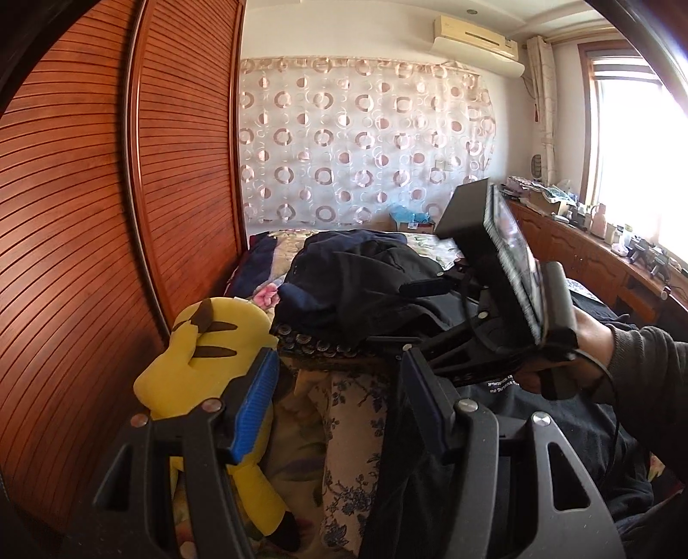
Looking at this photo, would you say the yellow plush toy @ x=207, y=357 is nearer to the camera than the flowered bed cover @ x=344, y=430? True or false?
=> false
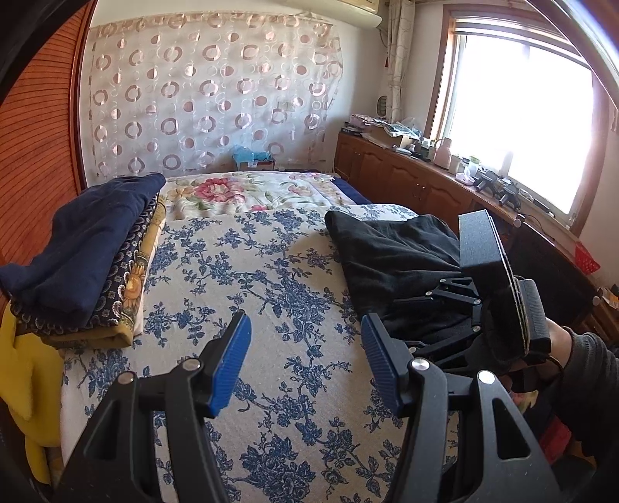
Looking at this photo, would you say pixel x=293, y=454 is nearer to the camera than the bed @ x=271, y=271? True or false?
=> true
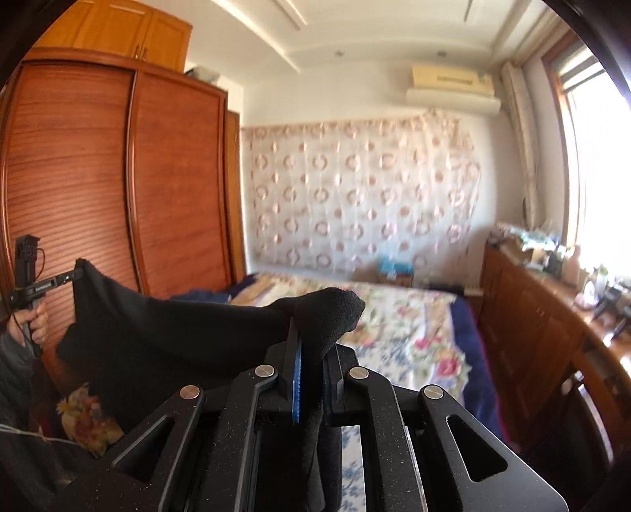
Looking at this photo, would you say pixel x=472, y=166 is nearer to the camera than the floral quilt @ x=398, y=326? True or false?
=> false
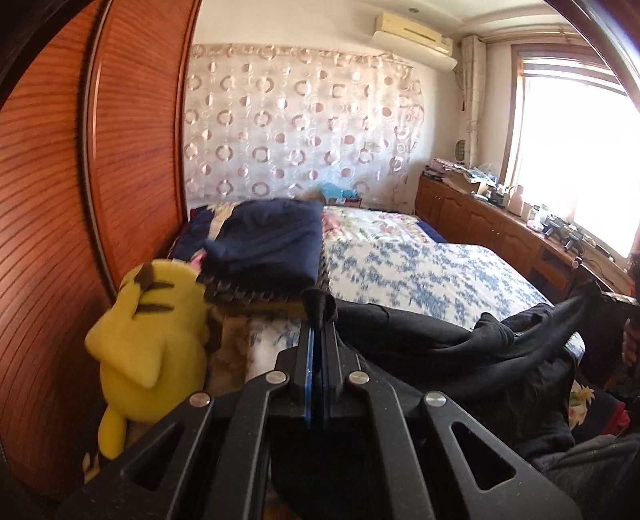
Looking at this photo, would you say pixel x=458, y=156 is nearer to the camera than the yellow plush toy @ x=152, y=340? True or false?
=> false
